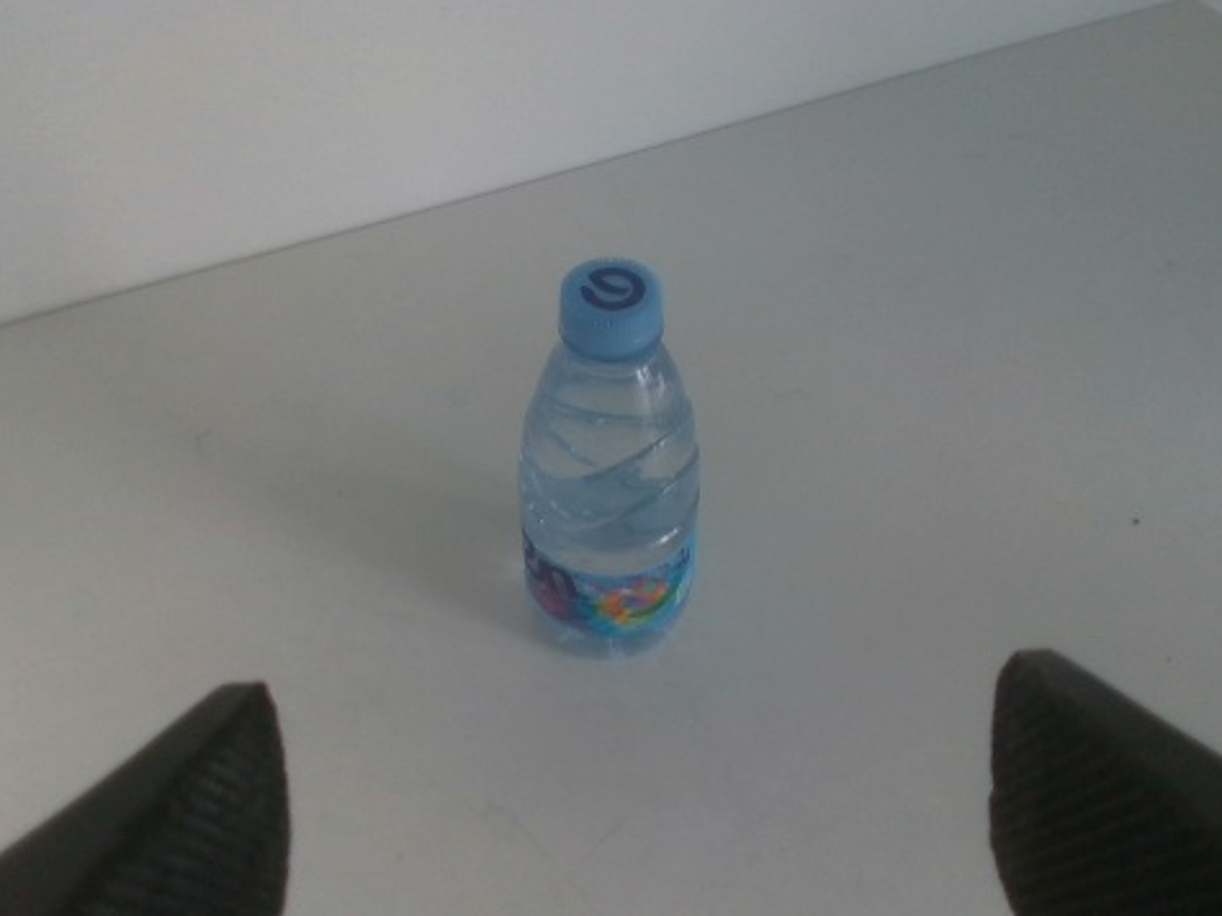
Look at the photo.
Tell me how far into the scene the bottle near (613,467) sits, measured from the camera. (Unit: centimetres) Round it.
The camera is 36 centimetres from the bottle near (613,467).
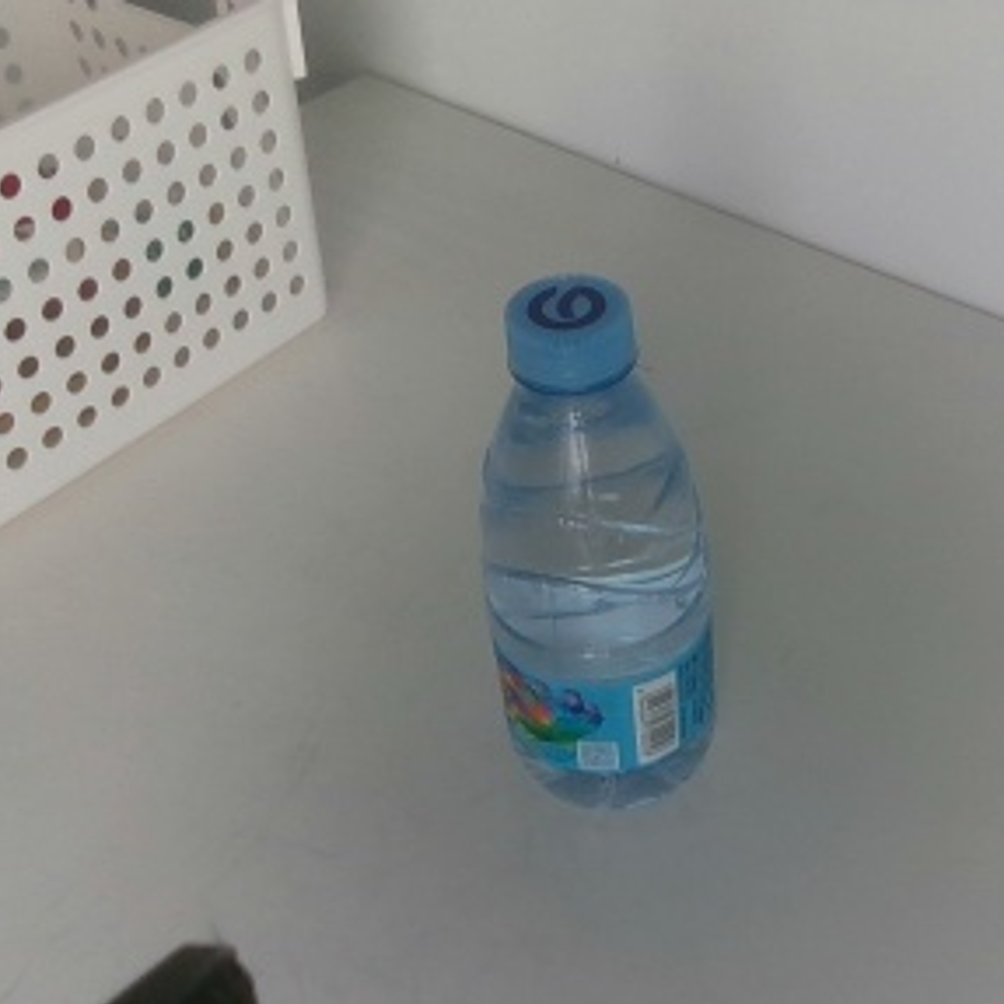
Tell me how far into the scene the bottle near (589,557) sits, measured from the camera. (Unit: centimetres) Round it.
The camera is 41 centimetres from the bottle near (589,557).
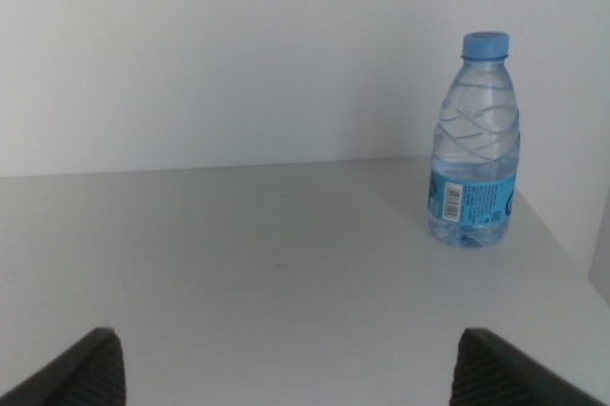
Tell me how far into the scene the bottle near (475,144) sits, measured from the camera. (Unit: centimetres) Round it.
The camera is 41 centimetres from the bottle near (475,144).
